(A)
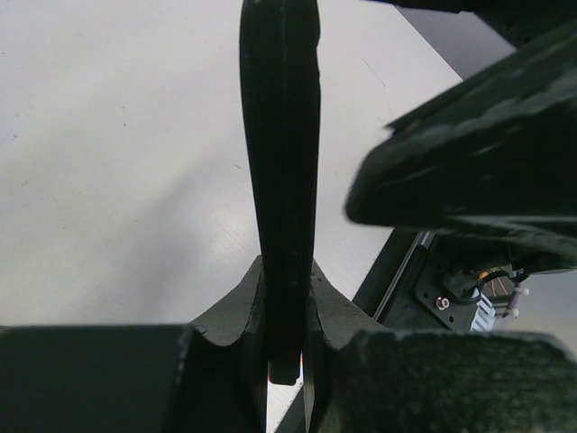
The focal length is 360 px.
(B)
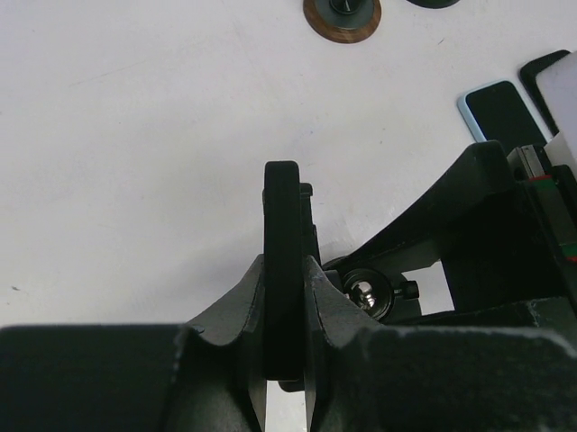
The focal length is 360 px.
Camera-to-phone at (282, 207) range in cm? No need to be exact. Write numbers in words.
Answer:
twelve centimetres
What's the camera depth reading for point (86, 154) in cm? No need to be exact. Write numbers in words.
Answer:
thirty-five centimetres
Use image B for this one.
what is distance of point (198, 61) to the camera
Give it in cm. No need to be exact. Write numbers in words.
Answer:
thirty-eight centimetres
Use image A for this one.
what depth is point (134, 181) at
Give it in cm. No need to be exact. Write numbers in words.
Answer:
twenty-nine centimetres
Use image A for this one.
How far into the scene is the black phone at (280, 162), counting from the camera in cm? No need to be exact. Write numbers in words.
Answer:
six centimetres
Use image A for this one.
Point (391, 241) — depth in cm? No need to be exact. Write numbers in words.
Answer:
thirty-eight centimetres
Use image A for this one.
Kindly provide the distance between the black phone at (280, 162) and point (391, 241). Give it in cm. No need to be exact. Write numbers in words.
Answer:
thirty-five centimetres
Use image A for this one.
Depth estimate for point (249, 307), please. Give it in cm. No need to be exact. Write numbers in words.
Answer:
nine centimetres
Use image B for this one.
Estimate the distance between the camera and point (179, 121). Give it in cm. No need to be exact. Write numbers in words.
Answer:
thirty-seven centimetres
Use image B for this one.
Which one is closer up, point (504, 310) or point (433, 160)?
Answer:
point (504, 310)
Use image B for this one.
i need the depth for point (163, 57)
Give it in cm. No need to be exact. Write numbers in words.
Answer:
thirty-eight centimetres
